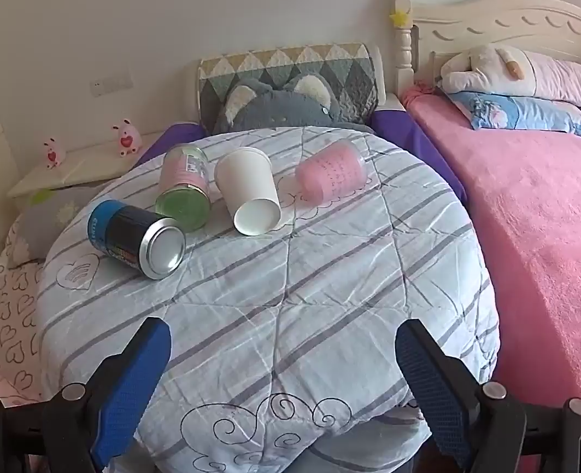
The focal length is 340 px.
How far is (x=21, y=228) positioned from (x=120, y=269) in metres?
1.214

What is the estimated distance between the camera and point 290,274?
313 millimetres

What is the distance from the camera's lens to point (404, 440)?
0.246m

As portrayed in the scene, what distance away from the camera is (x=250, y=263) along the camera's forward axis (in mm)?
333

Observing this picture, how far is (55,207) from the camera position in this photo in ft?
3.608

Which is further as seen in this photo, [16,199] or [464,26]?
[16,199]

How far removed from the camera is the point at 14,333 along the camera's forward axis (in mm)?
798

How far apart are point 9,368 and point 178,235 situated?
2.970 ft

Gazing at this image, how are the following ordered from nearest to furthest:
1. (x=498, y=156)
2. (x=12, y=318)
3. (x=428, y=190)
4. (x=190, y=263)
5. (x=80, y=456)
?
(x=80, y=456) < (x=190, y=263) < (x=428, y=190) < (x=498, y=156) < (x=12, y=318)

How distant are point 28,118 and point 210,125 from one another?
1.259 m

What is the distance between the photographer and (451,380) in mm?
77

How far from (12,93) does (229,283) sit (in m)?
2.035

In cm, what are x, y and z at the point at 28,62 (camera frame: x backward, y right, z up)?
(-121.7, -140.0, 93.5)

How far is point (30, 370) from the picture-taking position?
0.692m

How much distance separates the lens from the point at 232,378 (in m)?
0.232

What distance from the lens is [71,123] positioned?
144.8 cm

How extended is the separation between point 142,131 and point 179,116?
0.214 meters

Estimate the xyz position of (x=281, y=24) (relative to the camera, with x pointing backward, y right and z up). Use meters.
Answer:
(-1.153, -0.032, 0.842)

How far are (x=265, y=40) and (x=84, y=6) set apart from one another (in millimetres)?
904

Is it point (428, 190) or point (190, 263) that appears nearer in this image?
point (190, 263)

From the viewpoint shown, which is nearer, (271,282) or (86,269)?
(271,282)

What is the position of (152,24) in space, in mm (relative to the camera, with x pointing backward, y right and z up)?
(-1156, -589, 913)

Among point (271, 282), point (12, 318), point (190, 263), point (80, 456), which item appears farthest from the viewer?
point (12, 318)
